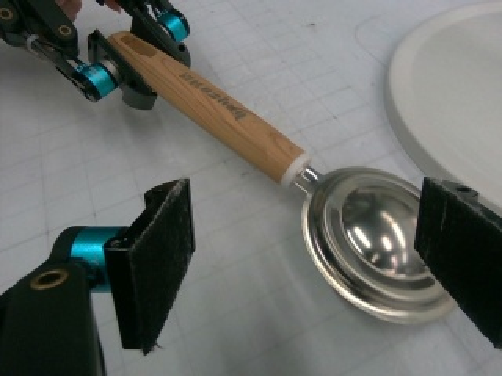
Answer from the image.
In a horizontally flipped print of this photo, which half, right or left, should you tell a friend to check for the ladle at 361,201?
Left.
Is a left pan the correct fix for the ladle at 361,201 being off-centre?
No.
